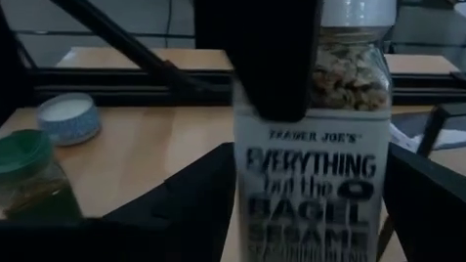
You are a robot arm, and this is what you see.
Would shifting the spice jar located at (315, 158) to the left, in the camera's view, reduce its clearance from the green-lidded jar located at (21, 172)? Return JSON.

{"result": "yes"}

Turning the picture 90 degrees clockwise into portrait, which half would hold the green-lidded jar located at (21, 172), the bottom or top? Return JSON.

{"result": "top"}

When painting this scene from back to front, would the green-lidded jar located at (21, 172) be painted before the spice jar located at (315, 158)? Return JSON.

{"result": "yes"}

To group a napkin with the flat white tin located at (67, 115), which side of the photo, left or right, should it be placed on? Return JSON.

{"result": "left"}

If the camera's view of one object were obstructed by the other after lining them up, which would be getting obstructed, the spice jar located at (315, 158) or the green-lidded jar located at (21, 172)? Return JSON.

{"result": "the green-lidded jar"}

